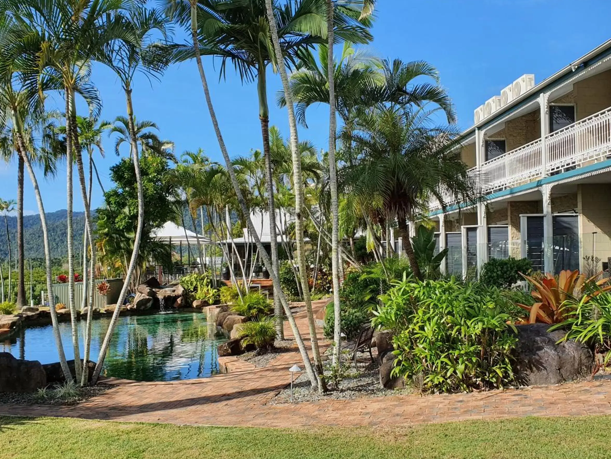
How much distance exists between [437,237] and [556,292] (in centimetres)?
1429

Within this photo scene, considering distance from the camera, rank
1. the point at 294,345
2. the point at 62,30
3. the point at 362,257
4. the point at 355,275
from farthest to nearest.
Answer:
the point at 362,257, the point at 355,275, the point at 294,345, the point at 62,30

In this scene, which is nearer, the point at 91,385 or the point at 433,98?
the point at 91,385

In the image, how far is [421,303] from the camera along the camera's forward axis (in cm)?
697

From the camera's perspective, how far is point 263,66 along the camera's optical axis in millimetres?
8507

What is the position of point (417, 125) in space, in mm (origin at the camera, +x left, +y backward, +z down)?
(-2272, -11860, -2107)

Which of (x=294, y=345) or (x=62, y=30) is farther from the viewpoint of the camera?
(x=294, y=345)

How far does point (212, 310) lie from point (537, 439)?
1662cm

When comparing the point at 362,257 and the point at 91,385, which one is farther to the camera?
the point at 362,257

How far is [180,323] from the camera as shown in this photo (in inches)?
788

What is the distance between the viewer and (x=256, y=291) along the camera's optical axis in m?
24.8

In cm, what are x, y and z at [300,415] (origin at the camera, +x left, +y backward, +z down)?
(6, -638, 205)

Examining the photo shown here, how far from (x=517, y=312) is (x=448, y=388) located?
2.33 meters

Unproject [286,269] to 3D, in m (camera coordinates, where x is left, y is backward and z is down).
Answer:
(0.84, -25.69, 1.78)

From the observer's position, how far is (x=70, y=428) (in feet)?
20.8

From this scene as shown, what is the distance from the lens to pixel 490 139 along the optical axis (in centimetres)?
2251

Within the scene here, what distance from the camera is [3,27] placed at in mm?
8509

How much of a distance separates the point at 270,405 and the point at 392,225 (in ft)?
31.4

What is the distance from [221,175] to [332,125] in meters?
12.8

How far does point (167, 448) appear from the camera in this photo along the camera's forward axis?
17.5 feet

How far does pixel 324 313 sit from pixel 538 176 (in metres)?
7.65

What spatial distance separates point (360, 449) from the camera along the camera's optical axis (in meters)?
4.79

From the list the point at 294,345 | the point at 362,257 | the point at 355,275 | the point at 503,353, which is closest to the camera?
the point at 503,353
